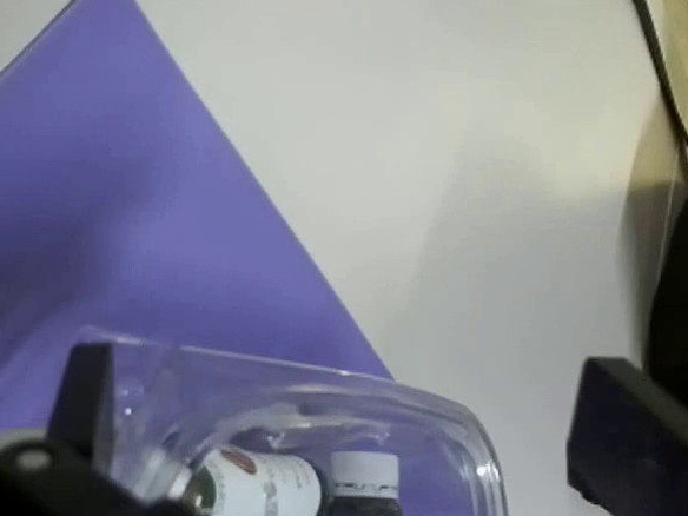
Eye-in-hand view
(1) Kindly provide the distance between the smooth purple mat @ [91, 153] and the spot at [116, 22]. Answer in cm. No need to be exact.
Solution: Around 5 cm
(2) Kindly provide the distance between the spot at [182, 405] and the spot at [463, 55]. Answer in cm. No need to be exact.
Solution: Around 31 cm
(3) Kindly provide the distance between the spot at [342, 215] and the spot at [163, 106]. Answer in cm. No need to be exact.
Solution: Around 11 cm
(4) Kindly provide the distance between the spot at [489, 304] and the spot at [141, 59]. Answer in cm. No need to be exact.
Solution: Around 25 cm
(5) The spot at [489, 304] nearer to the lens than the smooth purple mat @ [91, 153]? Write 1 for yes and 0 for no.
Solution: 0
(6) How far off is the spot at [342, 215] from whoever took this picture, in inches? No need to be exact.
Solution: Around 15 in
